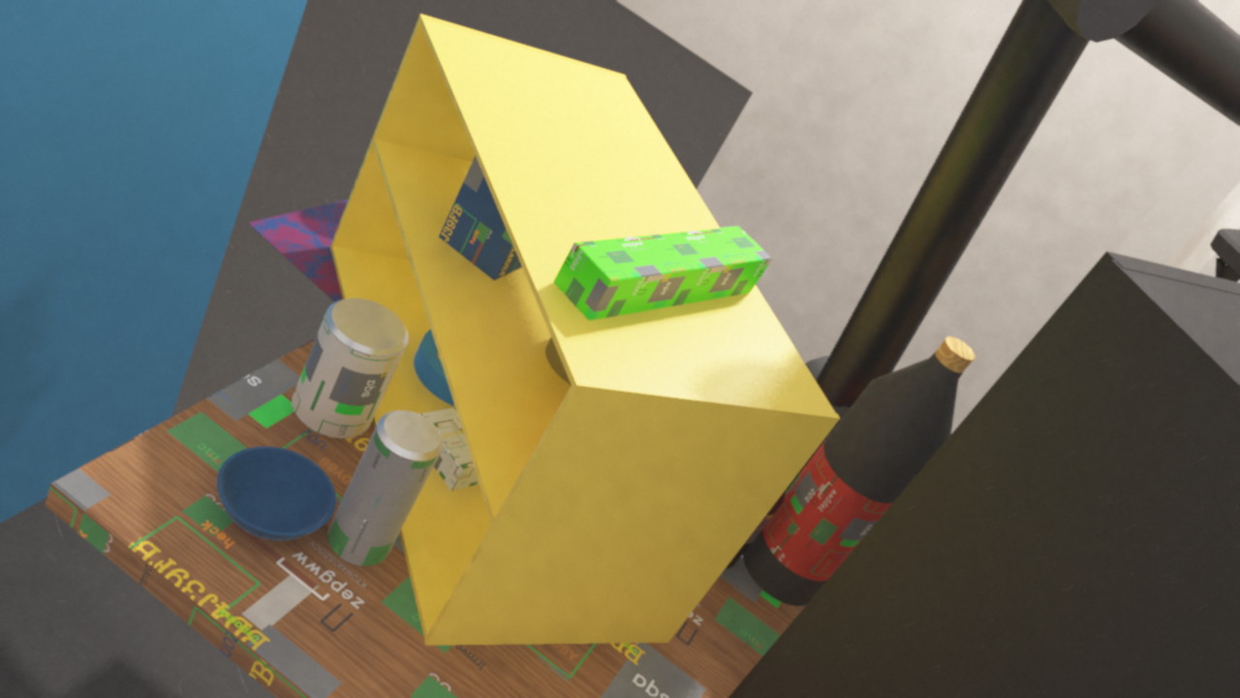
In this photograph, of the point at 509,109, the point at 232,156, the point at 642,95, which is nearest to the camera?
the point at 509,109

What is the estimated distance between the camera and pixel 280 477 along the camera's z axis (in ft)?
3.100

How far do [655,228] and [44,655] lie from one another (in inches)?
39.44

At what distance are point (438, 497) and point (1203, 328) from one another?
24.67 inches

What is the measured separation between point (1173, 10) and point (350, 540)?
0.790m

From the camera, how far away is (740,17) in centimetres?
425.2

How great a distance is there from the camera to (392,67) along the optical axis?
10.213ft

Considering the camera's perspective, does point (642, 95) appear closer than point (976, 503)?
No

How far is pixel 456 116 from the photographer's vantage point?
1.174m

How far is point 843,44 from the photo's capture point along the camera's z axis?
2149mm

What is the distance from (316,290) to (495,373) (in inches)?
53.81

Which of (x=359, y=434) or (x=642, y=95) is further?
(x=642, y=95)

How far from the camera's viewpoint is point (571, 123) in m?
1.057

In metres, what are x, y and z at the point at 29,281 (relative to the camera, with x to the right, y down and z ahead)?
(-0.658, -0.075, 1.272)

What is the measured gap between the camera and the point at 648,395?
77.6 centimetres

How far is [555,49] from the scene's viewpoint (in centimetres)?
375.1

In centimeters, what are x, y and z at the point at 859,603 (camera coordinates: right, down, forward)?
(18.3, 19.4, 86.9)
